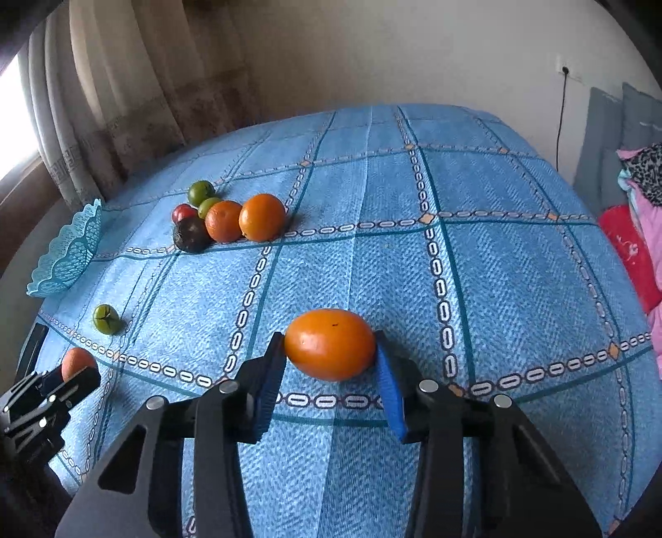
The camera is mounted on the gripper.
[request] Tell me the distance from the camera to the surface at (267, 226). [inches]
[reply] 7.7 inches
[request] distance camera the surface at (191, 238)
[inches]
[reply] 8.3 inches
[request] Which of the surface at (218, 184) and the surface at (313, 426) is at the greater distance from the camera?
[reply] the surface at (218, 184)
[request] Which is nearer to the camera, would you say: the surface at (355, 483) or the surface at (366, 209)?
[reply] the surface at (355, 483)
[request] Could you estimate how far the surface at (189, 381) is from the camera, in inches?
[reply] 5.4 inches
[request] Using depth, how far is the surface at (189, 381) from the surface at (267, 226), in inches?
[reply] 5.1 inches
